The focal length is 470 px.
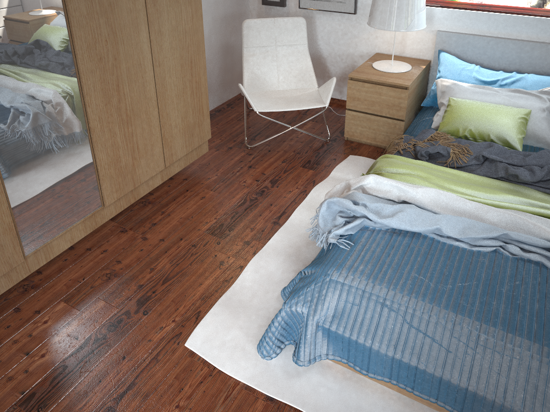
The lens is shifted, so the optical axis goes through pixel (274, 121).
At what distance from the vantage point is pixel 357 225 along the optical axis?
79.5 inches

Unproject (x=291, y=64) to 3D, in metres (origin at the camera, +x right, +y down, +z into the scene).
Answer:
(0.13, -0.44, 3.67)

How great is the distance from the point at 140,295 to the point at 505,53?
2.79 meters

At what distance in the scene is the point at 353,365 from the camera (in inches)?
66.7

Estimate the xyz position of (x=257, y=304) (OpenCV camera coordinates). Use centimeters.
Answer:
(-8, 80, 203)

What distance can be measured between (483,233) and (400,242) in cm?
33

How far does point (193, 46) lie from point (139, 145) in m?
0.64

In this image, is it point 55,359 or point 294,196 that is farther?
point 294,196

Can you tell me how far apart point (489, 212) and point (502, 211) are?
5 centimetres

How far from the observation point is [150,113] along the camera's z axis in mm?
2483

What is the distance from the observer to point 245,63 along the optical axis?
3589 mm

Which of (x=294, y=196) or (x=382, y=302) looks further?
(x=294, y=196)

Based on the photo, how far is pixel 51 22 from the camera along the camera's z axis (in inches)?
74.4

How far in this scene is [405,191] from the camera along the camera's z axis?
2.16 m

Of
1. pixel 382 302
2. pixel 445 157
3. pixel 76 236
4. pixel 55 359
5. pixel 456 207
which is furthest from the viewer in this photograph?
pixel 445 157

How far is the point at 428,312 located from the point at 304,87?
2222 millimetres

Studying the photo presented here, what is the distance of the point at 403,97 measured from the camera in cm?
312

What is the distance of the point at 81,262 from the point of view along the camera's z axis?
231 centimetres

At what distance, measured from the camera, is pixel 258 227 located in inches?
100

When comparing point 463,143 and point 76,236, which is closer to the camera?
point 76,236

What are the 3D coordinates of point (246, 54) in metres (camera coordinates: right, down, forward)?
(-0.22, -0.51, 3.61)

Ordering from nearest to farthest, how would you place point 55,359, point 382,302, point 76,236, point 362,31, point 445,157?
point 382,302 → point 55,359 → point 76,236 → point 445,157 → point 362,31

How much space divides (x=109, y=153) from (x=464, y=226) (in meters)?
1.67
